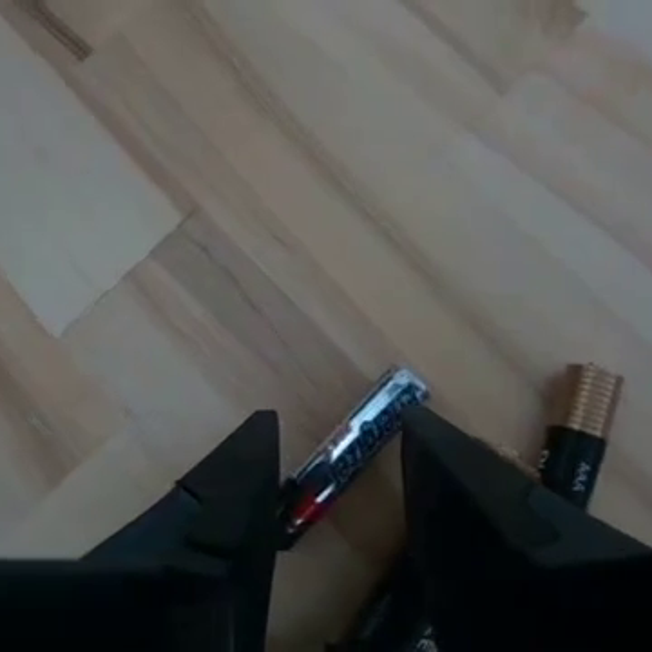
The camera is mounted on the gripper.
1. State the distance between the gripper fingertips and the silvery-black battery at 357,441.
10 mm.
